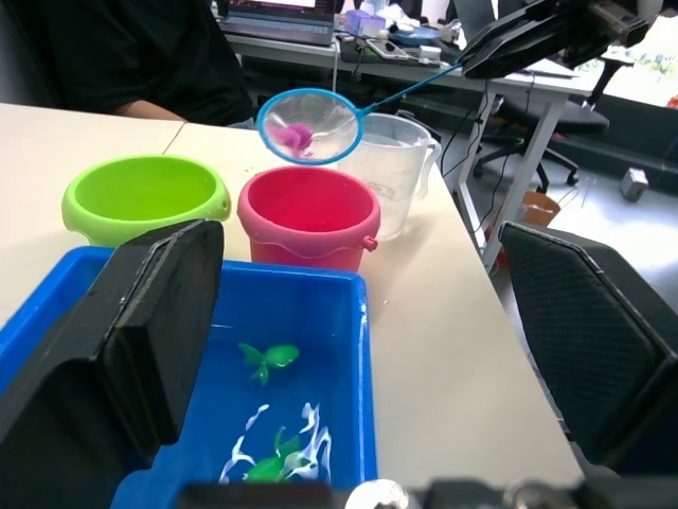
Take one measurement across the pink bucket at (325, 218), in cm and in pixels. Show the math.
Physical size: about 10.5 cm
Opposite edges: (237, 210), (379, 223)
Size in pixels = sqrt((379 - 237)^2 + (223 - 210)^2) = 143 px
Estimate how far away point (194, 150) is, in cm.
58.4
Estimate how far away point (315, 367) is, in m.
0.287
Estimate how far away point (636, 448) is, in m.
0.063
